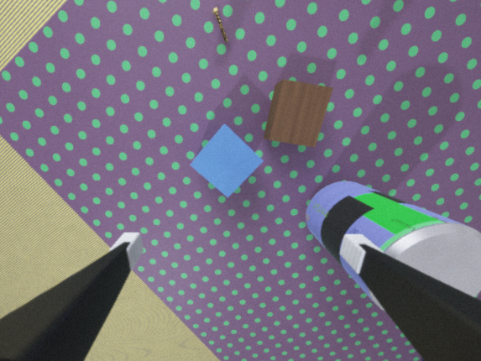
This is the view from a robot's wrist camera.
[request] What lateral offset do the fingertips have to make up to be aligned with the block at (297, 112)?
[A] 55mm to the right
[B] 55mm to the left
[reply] [A]
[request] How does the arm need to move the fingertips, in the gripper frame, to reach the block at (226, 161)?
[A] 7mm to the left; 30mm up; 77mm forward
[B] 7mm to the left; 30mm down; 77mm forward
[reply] [A]
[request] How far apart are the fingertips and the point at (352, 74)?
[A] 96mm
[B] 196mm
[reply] [B]
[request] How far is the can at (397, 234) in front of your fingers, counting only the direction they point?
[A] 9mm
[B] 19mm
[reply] [B]
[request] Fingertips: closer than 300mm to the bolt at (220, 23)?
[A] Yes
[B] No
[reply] [A]
